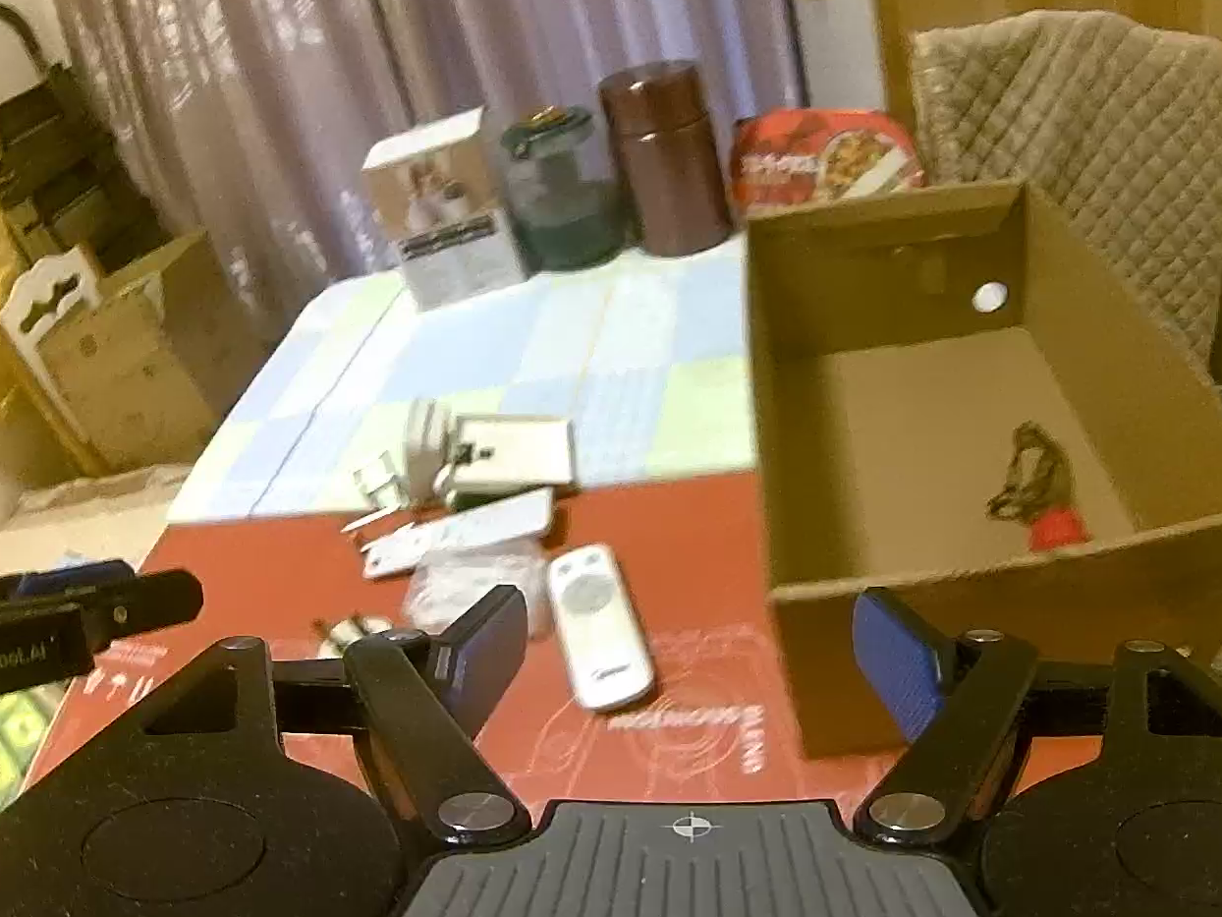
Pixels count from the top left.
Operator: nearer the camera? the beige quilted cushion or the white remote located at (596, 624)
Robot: white remote
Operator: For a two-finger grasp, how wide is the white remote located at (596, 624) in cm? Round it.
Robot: 4
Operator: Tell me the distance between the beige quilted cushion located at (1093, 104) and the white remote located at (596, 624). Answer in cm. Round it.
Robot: 74
